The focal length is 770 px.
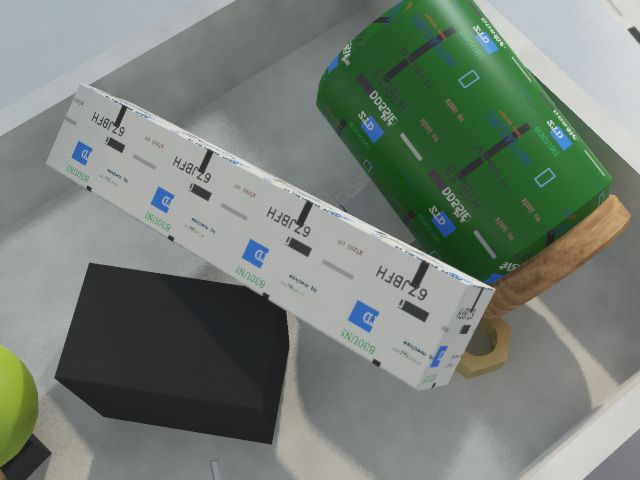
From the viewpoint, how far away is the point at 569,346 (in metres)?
0.41

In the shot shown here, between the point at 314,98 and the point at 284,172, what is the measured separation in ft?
0.18

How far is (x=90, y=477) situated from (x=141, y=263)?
11.5 cm

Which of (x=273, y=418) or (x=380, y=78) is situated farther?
(x=273, y=418)

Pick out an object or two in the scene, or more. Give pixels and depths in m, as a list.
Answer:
- box (177, 353): 0.319 m

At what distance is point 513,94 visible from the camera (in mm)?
327

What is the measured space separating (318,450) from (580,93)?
0.731ft

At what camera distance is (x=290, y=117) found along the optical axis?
1.524 ft

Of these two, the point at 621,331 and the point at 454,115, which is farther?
the point at 621,331

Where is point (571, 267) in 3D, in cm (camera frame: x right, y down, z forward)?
(10.4, 1.1, 31.9)

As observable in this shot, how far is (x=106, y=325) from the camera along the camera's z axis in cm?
32.4

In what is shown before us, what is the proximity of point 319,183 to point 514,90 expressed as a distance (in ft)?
0.48

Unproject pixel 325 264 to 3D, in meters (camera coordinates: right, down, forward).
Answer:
(0.002, 0.009, 0.292)

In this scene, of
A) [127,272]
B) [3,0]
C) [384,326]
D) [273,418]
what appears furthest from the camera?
[3,0]

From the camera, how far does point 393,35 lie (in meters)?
0.33

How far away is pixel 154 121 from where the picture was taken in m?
0.34

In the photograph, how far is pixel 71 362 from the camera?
317mm

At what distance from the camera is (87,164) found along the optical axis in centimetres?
35.0
